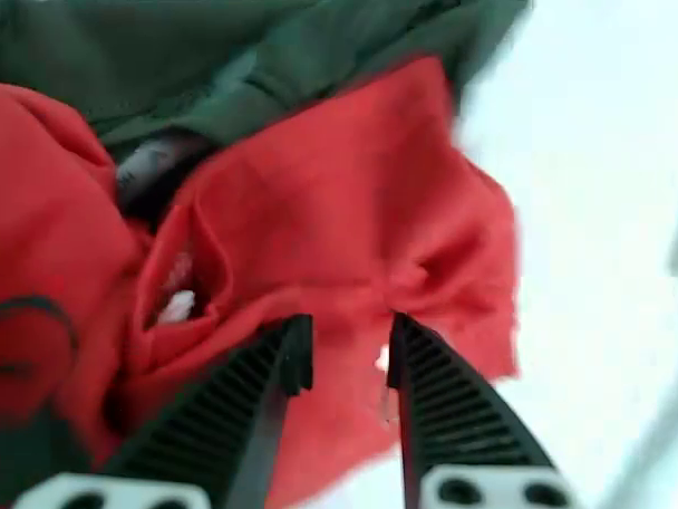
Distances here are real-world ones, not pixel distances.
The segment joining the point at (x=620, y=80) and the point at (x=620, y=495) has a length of 14.5 cm.
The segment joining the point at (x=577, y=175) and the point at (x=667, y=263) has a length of 4.3 cm.
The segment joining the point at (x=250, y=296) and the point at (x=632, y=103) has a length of 13.0 cm.
